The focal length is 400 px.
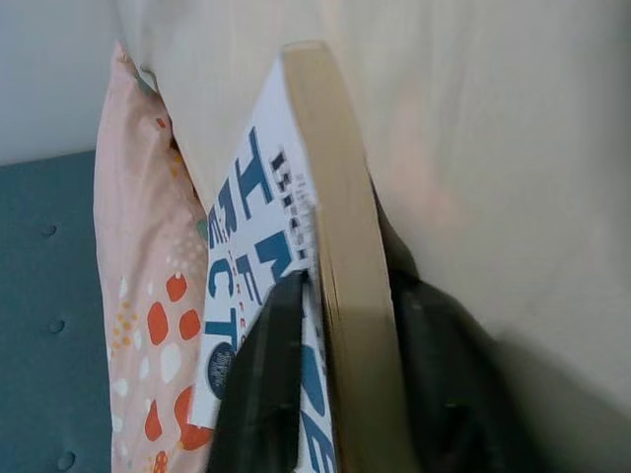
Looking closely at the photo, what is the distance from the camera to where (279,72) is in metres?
0.110

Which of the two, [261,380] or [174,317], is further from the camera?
[174,317]

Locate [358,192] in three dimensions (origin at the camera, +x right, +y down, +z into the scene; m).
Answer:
(0.010, -0.010, 0.097)

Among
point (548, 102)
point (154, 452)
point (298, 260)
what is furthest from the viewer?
point (154, 452)

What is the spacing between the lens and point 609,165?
61 millimetres

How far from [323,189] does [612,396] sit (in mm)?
68

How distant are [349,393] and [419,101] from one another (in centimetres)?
6.5

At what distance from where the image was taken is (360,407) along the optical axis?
88 millimetres

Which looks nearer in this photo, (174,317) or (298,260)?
(298,260)

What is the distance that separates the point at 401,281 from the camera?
0.309 ft

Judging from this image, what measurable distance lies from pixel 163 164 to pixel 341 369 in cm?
40.4

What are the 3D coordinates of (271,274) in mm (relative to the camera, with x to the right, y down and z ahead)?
(-15, 14, 140)

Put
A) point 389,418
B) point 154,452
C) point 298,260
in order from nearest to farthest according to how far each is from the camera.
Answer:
point 389,418
point 298,260
point 154,452

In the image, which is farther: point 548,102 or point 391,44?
point 391,44

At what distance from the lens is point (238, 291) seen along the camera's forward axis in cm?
19.7

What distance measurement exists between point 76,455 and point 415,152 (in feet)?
2.291

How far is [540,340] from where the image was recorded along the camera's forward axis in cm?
7.5

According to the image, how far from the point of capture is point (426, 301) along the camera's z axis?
86 mm

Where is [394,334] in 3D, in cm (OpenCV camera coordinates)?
(1.7, 2.2, 8.8)

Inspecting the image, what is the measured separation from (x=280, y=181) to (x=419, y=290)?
0.053m

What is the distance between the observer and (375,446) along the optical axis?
0.087 meters

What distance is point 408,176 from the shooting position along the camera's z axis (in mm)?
93
